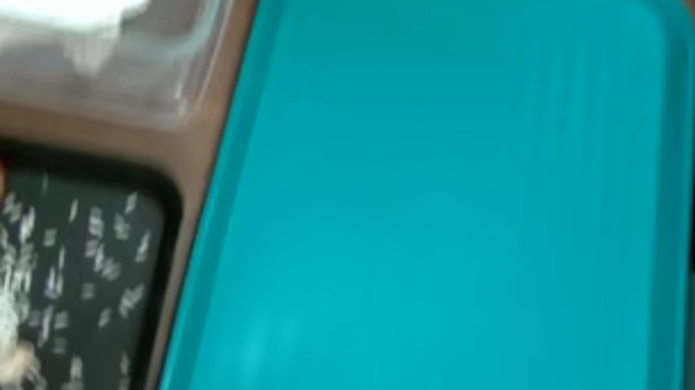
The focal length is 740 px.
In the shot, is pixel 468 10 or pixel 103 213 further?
pixel 468 10

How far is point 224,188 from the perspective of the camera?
1.410 feet

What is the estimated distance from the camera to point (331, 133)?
1.495ft

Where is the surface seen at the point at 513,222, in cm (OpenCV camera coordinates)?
(10.5, 1.6, 47.0)

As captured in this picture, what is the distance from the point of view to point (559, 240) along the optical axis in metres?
0.474

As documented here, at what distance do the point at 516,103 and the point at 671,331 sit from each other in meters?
0.173

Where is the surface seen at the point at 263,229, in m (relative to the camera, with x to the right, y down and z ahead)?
(-0.049, 0.019, 0.435)

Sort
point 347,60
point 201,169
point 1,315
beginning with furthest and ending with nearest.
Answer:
1. point 347,60
2. point 201,169
3. point 1,315

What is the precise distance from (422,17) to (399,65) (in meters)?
0.039

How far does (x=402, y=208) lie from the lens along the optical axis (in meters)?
0.456

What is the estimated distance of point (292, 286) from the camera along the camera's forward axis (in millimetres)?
432

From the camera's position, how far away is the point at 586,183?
48.7 cm

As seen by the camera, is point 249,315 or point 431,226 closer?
point 249,315

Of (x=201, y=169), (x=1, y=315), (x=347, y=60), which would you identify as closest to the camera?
(x=1, y=315)

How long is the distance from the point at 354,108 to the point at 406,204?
6.8cm

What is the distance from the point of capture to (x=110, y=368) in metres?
0.401

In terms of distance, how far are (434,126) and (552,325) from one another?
143 mm

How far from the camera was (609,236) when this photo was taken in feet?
1.582

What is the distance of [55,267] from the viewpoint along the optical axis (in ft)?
1.329

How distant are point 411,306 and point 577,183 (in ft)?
0.462

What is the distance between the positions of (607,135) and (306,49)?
211 mm

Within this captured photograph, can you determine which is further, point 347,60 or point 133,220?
point 347,60

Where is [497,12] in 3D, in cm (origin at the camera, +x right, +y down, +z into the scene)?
(10.3, -12.6, 49.9)
